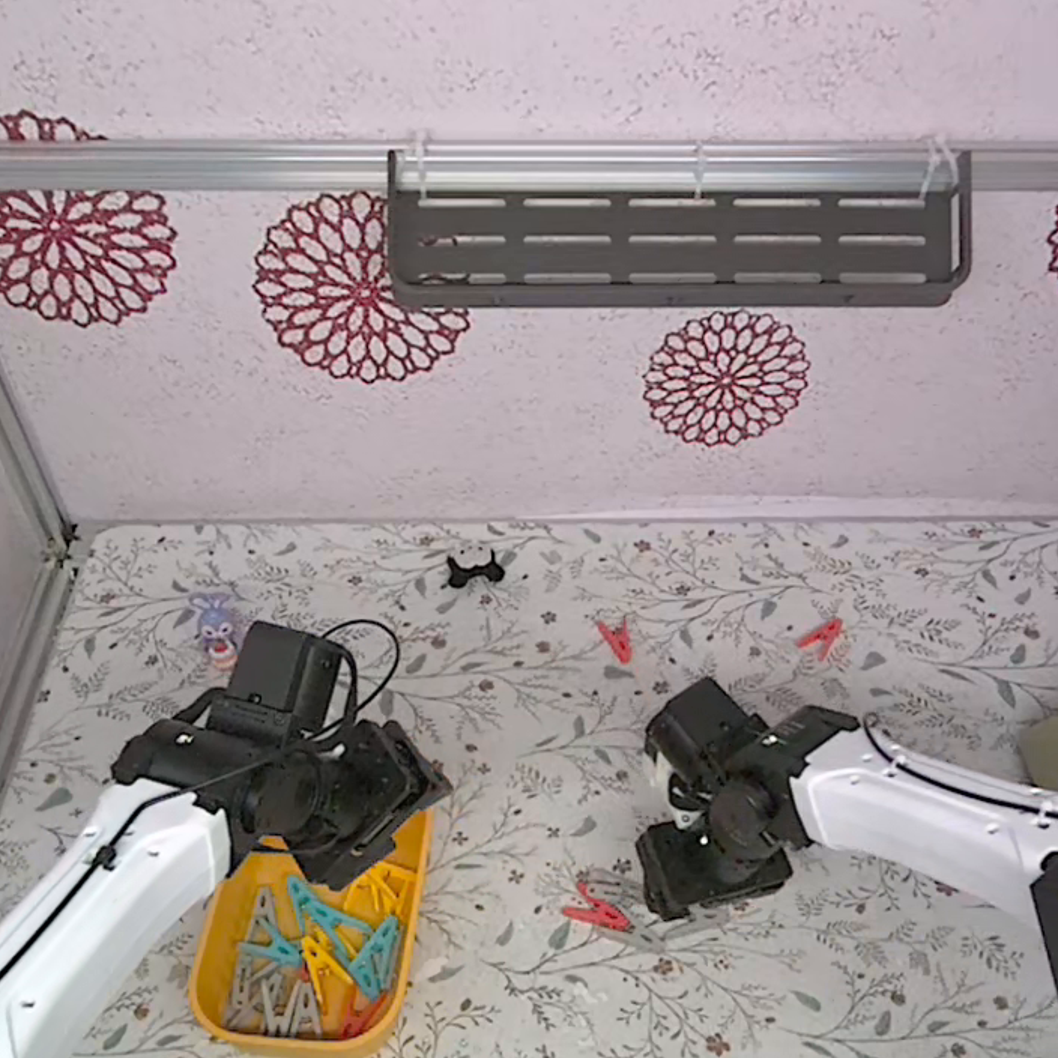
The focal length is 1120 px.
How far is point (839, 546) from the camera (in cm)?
123.2
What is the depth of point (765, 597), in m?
1.19
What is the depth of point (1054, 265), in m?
1.06
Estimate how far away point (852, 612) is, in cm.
116.5
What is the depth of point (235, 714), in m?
0.66
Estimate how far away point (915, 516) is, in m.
1.27
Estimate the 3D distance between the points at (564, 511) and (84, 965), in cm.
86.8
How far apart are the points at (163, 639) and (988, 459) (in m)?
0.91
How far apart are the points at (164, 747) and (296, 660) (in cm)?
9.5
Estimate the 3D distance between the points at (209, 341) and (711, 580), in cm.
56.9
